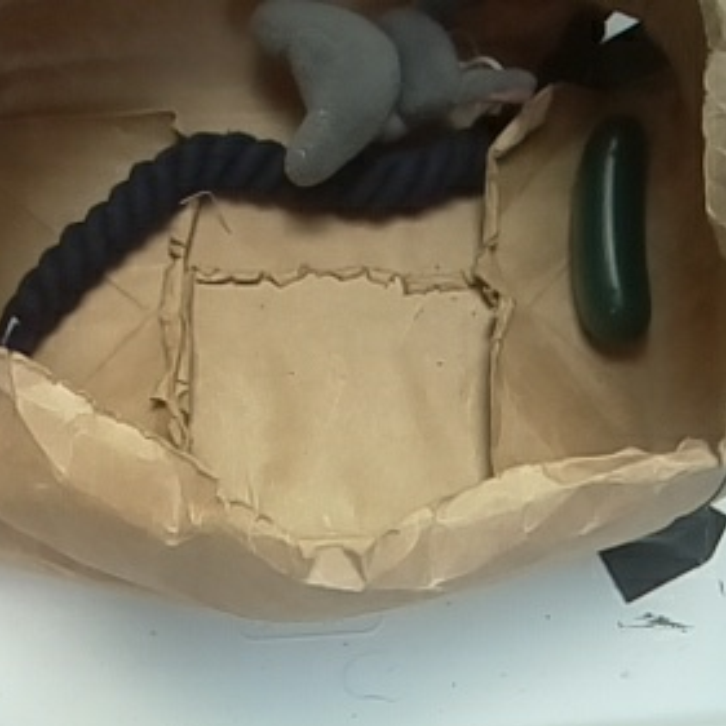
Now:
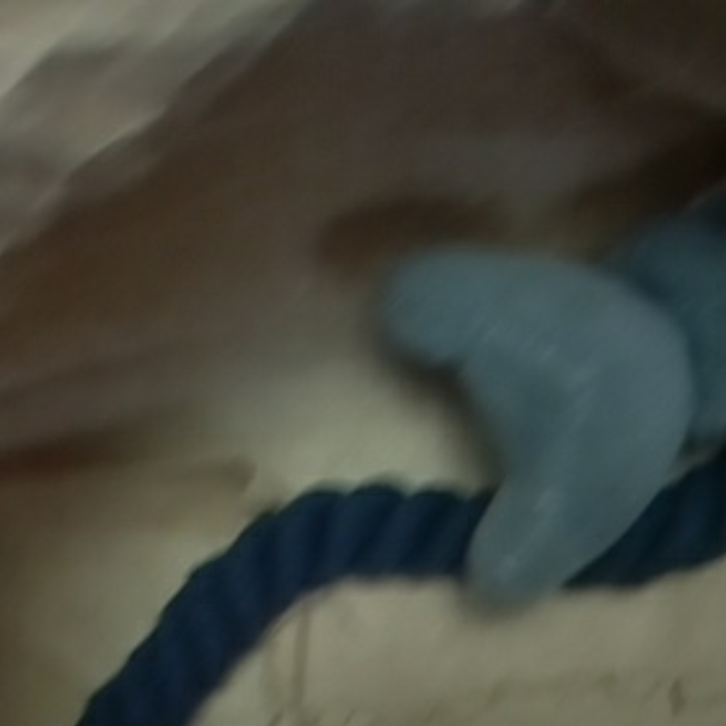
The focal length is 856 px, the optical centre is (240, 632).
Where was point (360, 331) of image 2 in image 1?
[246, 68]
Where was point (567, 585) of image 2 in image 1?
[346, 217]
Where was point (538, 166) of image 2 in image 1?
out of view
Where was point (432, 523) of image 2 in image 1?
[269, 156]
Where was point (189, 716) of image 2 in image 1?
[121, 260]
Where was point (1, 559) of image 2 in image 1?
[22, 165]
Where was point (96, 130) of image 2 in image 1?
out of view
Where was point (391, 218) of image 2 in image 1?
out of view
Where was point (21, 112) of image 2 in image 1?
out of view
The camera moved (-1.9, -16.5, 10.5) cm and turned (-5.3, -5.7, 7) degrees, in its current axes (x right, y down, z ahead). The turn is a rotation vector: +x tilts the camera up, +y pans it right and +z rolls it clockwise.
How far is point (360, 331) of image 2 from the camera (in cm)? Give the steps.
Match in image 1: (246, 68)
Lens distortion: too large to triangulate
Depth ≈ 16.3 cm
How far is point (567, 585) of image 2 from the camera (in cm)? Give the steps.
Match in image 1: (346, 217)
Lens distortion: too large to triangulate
Depth ≈ 16.6 cm
